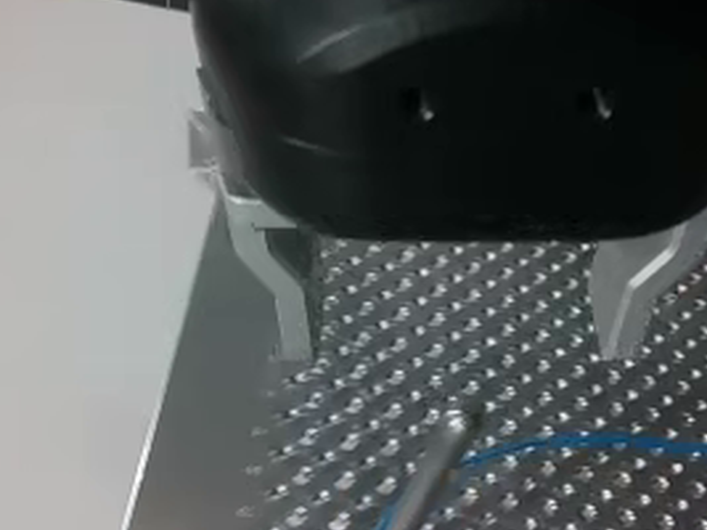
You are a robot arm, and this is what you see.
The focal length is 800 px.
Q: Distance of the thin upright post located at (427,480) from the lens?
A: Approximately 257 mm
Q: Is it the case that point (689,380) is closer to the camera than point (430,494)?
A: No
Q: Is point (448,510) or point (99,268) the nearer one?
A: Point (448,510)
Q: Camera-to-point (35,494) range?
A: Approximately 360 mm
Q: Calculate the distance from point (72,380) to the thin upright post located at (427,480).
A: Approximately 214 mm
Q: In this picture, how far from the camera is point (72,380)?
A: Approximately 398 mm
